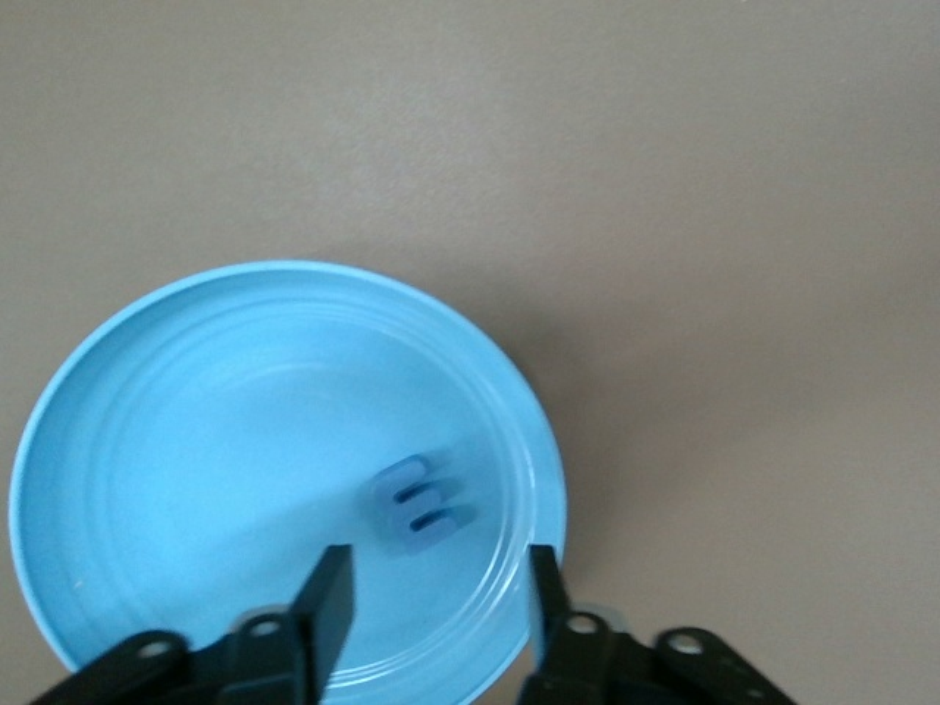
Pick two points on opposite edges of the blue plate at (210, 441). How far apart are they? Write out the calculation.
Physical size ≈ 19.2 cm
Edges: (22, 441), (565, 515)
Apparent size = sqrt((565 - 22)^2 + (515 - 441)^2) = 548 px
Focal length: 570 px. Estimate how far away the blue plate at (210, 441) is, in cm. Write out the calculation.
Distance = focal length * physical size / apparent size = 570 * 19.2 / 548 = 20.0 cm
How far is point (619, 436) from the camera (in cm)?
24.3
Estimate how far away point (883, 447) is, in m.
0.258
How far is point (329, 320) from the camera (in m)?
0.211
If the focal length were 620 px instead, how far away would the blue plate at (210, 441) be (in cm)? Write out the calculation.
Distance = focal length * physical size / apparent size = 620 * 19.2 / 548 = 21.7 cm
